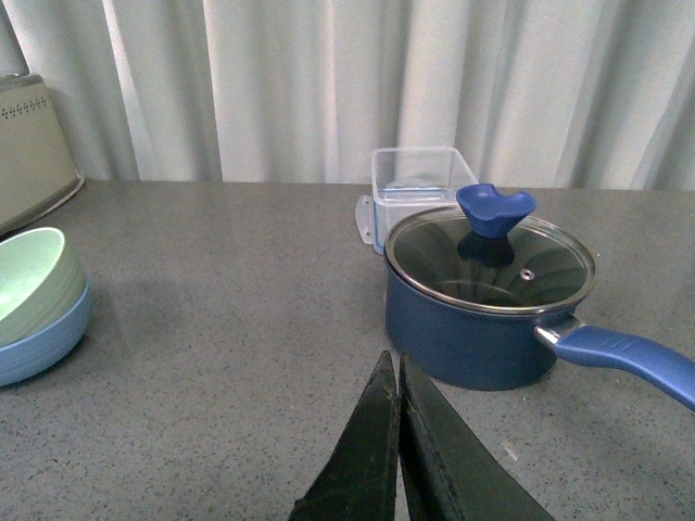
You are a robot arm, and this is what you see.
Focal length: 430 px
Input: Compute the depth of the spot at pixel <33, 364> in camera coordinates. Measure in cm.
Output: 33.3 centimeters.
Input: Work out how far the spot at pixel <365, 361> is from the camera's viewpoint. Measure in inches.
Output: 14.7 inches.
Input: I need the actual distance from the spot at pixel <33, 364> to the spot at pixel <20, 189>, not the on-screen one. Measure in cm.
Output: 37.2 centimeters.
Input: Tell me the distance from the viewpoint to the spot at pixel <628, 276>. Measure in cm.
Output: 49.5 centimeters.
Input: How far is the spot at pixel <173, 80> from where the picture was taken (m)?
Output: 0.660 meters.
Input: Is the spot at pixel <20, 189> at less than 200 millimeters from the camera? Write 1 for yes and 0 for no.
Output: 0
